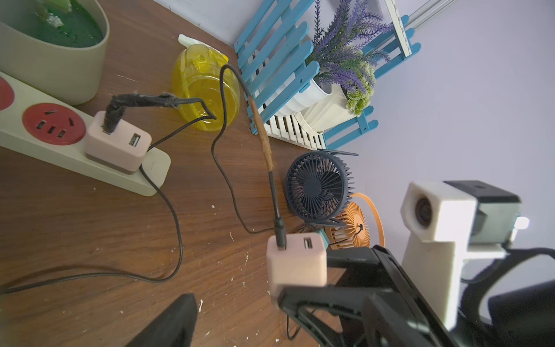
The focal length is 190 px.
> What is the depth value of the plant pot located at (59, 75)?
Its depth is about 17.6 cm.
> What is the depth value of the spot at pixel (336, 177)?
Its depth is about 37.0 cm.
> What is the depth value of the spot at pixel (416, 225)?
Its depth is about 13.2 cm.
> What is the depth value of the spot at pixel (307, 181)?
Its depth is about 39.7 cm.
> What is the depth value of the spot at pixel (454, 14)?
Its depth is about 50.6 cm.
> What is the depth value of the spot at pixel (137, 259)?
Its depth is about 21.9 cm.
